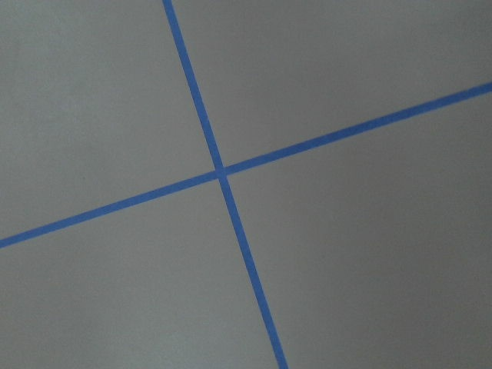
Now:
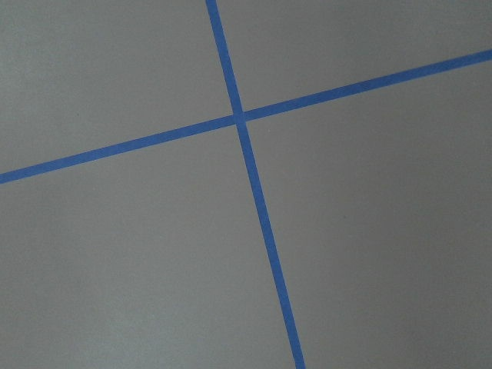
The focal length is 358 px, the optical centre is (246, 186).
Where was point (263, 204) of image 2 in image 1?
[247, 248]
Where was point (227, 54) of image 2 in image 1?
[207, 118]
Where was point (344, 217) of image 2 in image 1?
[322, 256]
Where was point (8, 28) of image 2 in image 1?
[25, 110]
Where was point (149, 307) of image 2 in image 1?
[152, 345]
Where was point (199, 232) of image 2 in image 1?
[192, 276]
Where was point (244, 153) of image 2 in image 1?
[227, 203]
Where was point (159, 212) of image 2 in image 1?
[156, 260]
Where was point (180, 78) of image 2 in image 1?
[168, 142]
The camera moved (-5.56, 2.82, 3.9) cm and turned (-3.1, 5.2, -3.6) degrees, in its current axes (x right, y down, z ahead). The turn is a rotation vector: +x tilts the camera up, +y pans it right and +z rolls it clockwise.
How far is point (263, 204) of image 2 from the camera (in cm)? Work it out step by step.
Match in image 1: (247, 248)
Lens distortion: small
With the camera's turn undone = (247, 248) rotated by (3.1, -5.2, 3.6) degrees = (211, 227)
Disparity in x = 211 - 263 = -52 px
Pixels from centre = 211 - 246 = -35 px
Depth = (focal length · move right - pixels from centre · move ahead) / disparity = (358 · (-5.56) - (-35) · 3.9) / (-52) = (-1990.48 - (-136.5)) / (-52) = -1853.98 / (-52) = 35.7 cm
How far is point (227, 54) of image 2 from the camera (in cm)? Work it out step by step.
Match in image 1: (207, 118)
Lens distortion: small
With the camera's turn undone = (207, 118) rotated by (3.1, -5.2, 3.6) degrees = (178, 93)
Disparity in x = 178 - 227 = -49 px
Pixels from centre = 178 - 246 = -68 px
Depth = (focal length · move right - pixels from centre · move ahead) / disparity = (358 · (-5.56) - (-68) · 3.9) / (-49) = (-1990.48 - (-265.2)) / (-49) = -1725.28 / (-49) = 35.2 cm
